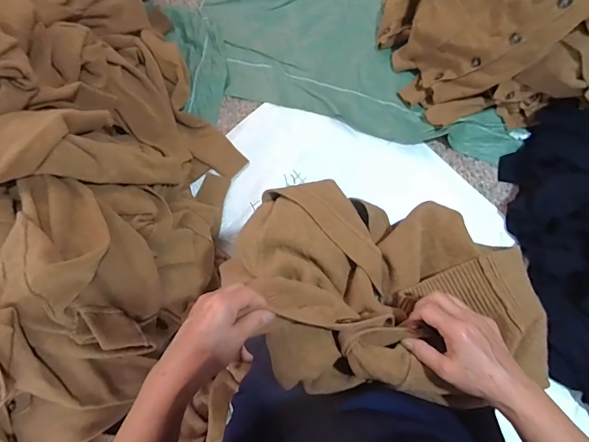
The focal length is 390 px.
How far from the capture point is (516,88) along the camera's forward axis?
3.311ft

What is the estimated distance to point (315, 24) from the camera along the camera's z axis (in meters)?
1.158

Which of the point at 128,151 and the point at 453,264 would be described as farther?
the point at 128,151

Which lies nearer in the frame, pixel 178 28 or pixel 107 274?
pixel 107 274

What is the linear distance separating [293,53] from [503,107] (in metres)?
0.599

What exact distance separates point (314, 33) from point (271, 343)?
38.13 inches

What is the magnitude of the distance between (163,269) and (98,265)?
0.522 feet

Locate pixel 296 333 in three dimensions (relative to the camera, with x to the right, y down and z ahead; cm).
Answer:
(0.2, 13.5, 47.2)

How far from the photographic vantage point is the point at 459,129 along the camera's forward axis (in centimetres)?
107.5

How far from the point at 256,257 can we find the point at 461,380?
294 mm

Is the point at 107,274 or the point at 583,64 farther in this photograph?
the point at 583,64

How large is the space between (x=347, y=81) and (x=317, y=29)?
0.604 feet

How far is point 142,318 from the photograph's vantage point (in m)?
0.729

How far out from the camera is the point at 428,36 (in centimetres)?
101.1

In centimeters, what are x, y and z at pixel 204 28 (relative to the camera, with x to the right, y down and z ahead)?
(-26.8, -57.1, 116.8)

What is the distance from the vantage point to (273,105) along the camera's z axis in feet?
3.657

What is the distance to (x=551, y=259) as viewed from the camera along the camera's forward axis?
88.4 cm

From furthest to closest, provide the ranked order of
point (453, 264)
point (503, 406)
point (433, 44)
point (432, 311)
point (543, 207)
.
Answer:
point (433, 44)
point (543, 207)
point (453, 264)
point (432, 311)
point (503, 406)

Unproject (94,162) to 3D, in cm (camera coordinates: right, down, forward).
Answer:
(-38.3, -11.2, 75.2)

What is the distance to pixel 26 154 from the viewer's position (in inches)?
26.53

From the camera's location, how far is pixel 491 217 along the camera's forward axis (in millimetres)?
1012

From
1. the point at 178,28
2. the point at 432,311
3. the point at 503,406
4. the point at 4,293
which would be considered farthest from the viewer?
the point at 178,28

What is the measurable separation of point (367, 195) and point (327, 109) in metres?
0.263
